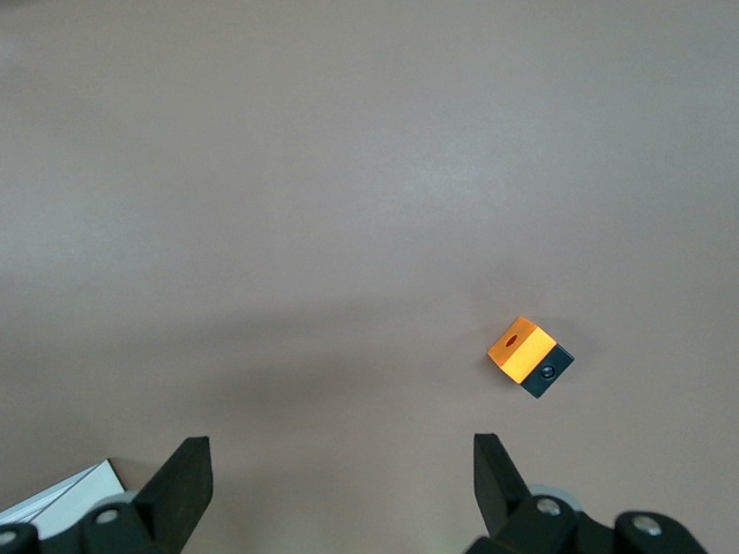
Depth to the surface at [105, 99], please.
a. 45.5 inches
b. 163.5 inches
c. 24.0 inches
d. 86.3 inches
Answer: c
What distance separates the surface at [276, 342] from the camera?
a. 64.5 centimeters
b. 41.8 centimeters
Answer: a
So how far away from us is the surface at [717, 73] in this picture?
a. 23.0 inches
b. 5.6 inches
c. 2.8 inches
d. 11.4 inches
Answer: a
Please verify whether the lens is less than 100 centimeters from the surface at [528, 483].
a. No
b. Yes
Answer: b
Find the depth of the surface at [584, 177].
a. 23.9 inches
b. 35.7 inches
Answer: a
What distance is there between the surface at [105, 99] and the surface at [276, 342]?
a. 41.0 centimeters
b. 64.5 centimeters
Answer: a
